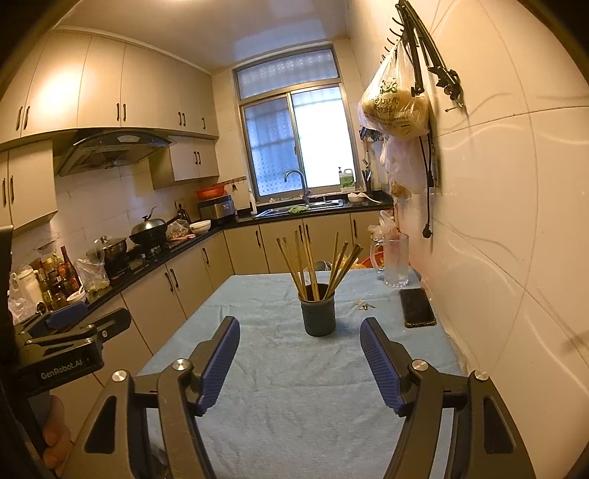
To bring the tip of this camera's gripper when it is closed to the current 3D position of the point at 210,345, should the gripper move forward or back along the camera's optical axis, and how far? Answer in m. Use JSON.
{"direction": "back", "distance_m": 0.034}

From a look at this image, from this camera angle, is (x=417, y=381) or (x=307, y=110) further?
(x=307, y=110)

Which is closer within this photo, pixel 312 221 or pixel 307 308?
pixel 307 308

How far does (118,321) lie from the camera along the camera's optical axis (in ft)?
0.445

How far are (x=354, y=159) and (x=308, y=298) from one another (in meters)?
1.931

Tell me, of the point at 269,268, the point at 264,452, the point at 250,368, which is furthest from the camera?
the point at 269,268

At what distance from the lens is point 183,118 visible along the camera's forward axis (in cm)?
151.3

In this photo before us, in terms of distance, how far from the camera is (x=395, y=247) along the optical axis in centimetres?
60.3

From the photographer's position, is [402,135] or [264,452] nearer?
[264,452]

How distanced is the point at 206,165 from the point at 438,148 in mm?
2130

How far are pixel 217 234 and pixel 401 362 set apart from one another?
190.6cm

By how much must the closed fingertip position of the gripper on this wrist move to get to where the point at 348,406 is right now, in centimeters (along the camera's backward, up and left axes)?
(-18.2, -20.4, -8.1)

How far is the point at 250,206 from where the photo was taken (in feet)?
6.916

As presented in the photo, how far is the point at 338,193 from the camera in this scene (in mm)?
2137

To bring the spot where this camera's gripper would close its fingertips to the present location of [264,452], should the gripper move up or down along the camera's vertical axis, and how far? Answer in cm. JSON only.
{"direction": "down", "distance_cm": 24.8}

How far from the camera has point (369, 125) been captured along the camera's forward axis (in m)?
0.702

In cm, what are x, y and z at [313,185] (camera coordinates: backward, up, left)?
(-225.9, 77.4, -14.9)

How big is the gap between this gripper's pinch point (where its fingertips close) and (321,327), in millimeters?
382

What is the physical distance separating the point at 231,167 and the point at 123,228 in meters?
1.323

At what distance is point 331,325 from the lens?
50.0 cm

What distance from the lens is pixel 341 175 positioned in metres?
2.066

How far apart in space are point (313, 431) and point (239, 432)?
0.119m

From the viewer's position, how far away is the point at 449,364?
1.084 ft

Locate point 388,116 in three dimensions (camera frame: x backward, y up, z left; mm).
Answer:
(-573, 458, -286)

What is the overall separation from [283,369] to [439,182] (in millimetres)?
724

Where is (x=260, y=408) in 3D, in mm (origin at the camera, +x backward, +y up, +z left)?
(-329, -256, 66)

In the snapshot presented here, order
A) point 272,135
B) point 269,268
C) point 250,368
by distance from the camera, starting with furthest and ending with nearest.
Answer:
point 272,135 → point 269,268 → point 250,368
